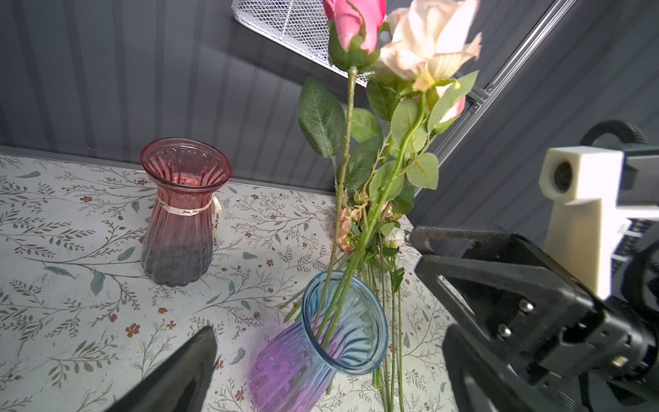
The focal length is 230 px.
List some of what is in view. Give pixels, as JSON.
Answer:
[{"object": "blue-and-purple glass vase", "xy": [321, 342]}, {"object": "pink-red glass vase", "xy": [182, 220]}]

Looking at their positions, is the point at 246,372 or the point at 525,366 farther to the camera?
the point at 246,372

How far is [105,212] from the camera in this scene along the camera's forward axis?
42.0 cm

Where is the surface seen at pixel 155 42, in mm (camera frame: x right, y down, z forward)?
(-314, -277, 416)

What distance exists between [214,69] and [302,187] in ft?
1.218

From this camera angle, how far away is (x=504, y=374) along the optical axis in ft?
0.219

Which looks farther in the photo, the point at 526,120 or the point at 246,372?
the point at 526,120

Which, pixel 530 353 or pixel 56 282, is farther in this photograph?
pixel 56 282

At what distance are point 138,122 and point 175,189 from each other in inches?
14.01

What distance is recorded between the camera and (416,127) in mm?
216

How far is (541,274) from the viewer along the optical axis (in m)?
0.142

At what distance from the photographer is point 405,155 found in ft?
0.782

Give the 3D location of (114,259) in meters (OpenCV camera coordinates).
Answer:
(-0.351, 0.081, 0.376)

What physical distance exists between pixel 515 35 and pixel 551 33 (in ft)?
0.308

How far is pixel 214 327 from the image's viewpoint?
37.6 centimetres

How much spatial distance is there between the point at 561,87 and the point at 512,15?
8.84 inches

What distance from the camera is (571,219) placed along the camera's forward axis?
15.5 cm

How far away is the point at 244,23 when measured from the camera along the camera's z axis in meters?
0.341
